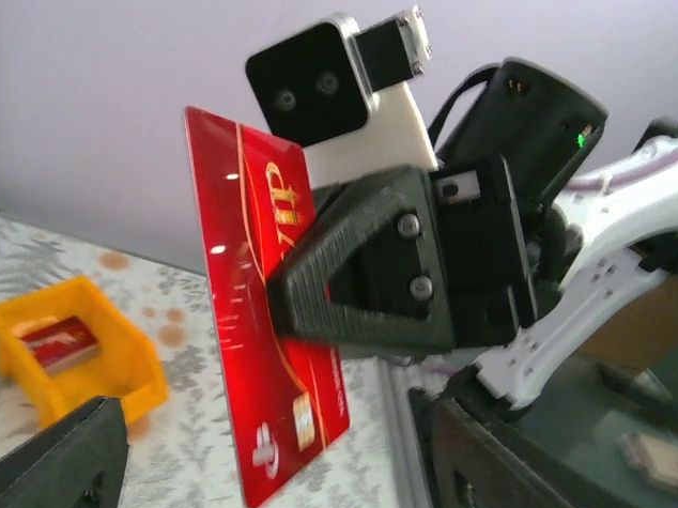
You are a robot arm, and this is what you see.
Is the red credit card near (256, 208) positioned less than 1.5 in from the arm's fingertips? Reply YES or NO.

NO

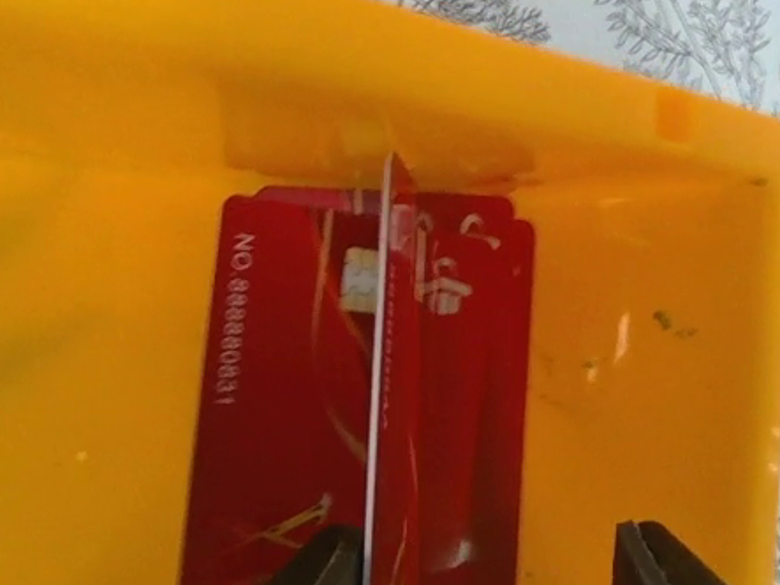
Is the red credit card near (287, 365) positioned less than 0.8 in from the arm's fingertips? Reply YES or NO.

NO

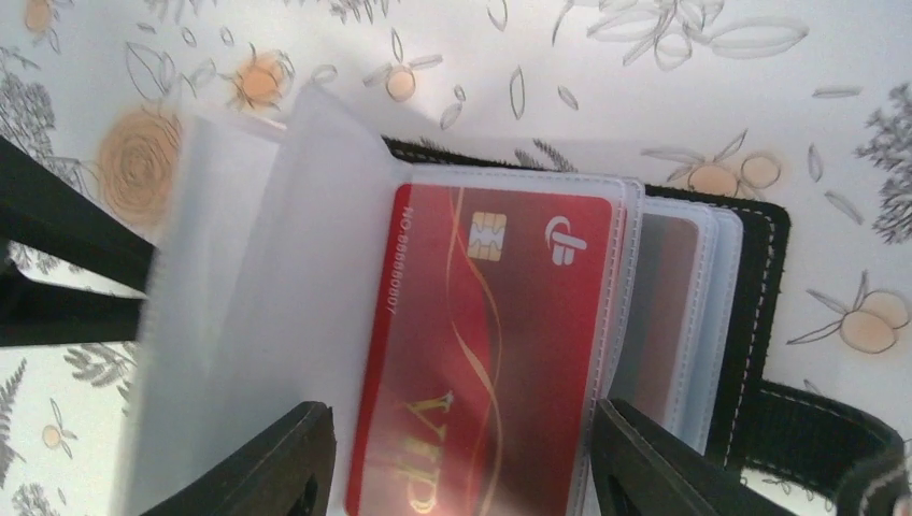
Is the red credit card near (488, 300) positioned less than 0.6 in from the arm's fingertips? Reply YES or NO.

NO

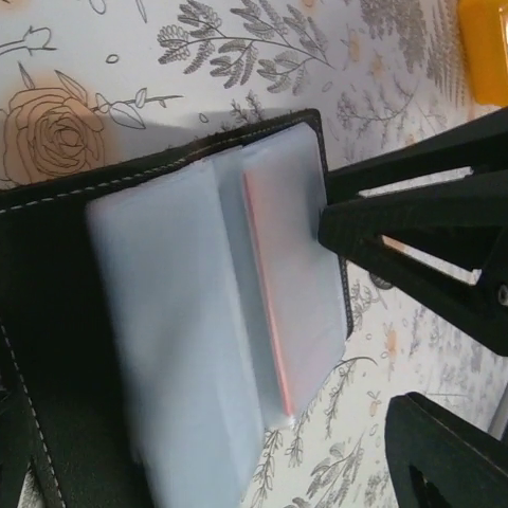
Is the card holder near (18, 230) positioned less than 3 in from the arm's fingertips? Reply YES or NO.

YES

